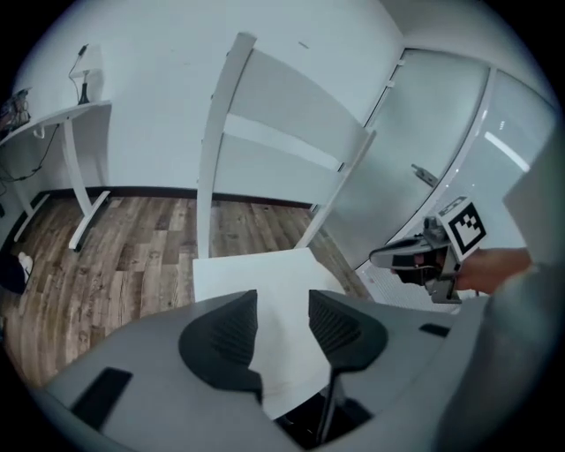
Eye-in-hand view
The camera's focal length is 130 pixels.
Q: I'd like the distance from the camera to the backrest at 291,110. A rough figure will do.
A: 8 in
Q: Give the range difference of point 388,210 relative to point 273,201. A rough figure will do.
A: -18 in
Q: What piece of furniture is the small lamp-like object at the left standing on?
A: Desk
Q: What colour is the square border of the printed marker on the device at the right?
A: Black
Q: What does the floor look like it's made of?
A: It looks like wood or wood-effect planks.
